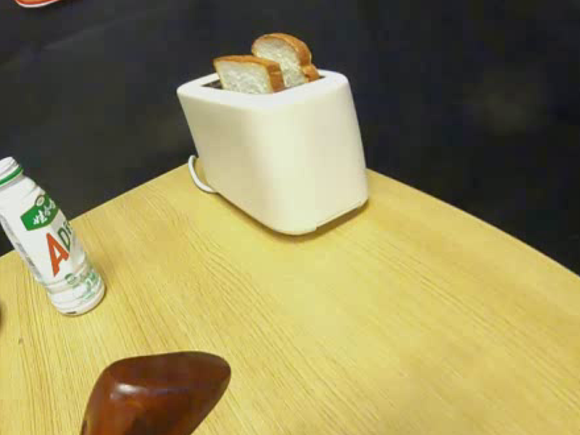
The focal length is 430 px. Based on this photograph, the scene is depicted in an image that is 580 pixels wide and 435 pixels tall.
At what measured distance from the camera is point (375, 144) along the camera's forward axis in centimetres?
97.2

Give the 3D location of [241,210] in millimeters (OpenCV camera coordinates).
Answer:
(-60, -10, 526)

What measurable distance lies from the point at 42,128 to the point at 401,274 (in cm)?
58.8

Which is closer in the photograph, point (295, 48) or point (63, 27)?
point (295, 48)

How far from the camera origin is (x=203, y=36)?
69.4cm

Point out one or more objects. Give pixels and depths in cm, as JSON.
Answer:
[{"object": "dark glossy wooden spoon", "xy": [136, 421], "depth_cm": 7.0}]

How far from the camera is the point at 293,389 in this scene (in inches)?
11.25

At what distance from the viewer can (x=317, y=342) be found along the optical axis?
0.324 m

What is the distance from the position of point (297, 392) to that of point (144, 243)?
31.4 centimetres

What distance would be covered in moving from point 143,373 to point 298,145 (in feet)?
1.064

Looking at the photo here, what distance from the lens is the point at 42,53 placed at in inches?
21.56

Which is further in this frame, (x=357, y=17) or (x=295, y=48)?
(x=357, y=17)

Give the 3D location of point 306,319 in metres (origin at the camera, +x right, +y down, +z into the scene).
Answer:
(0.017, 0.094, 0.347)

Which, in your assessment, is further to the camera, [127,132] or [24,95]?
[127,132]

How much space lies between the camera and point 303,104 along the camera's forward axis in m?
0.361

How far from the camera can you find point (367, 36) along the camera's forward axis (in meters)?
0.836

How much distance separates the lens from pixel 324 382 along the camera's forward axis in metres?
0.288

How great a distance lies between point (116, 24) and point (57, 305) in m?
0.529
